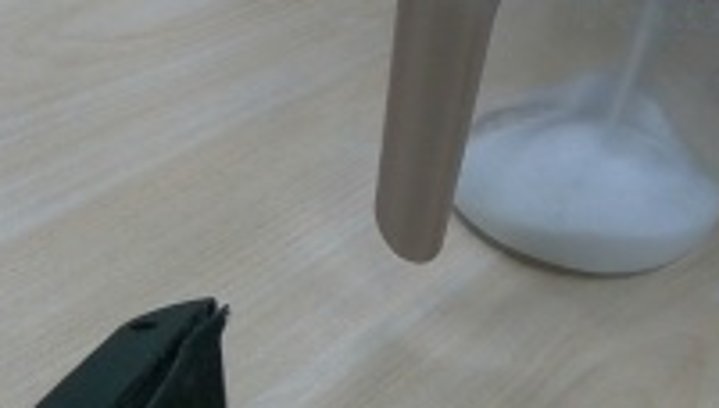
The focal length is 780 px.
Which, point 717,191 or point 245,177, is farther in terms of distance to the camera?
point 245,177

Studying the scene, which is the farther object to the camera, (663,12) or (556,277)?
(556,277)

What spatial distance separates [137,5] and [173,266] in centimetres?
11.3

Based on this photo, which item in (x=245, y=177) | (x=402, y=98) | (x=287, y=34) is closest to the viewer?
(x=402, y=98)

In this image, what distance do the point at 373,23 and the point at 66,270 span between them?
13.1cm

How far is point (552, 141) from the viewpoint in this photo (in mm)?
166

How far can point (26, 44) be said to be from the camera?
24.6 cm

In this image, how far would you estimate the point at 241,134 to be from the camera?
0.221 metres

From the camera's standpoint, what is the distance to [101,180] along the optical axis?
0.206 metres

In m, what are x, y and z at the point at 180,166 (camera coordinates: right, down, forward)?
(-0.046, -0.009, 0.211)

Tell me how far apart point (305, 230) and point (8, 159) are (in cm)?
7.9

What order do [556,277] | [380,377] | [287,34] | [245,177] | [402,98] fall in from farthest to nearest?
1. [287,34]
2. [245,177]
3. [556,277]
4. [380,377]
5. [402,98]

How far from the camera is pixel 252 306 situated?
178mm

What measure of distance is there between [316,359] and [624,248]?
0.250 feet

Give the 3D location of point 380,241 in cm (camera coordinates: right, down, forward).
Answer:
(0.6, 1.0, 19.3)

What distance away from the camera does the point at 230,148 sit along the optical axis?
0.709 feet

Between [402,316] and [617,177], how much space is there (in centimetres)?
5.7

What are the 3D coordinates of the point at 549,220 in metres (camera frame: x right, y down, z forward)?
(0.044, 0.004, 0.178)

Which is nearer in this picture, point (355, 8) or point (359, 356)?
point (359, 356)

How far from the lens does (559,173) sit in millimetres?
170

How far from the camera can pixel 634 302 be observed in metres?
0.181

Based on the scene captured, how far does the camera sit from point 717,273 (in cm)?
18.7
